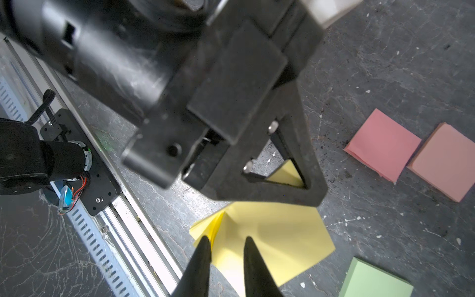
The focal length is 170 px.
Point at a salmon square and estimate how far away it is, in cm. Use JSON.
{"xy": [383, 144], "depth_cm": 25.2}
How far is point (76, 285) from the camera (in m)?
0.311
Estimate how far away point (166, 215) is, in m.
0.297
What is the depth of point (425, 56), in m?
0.254
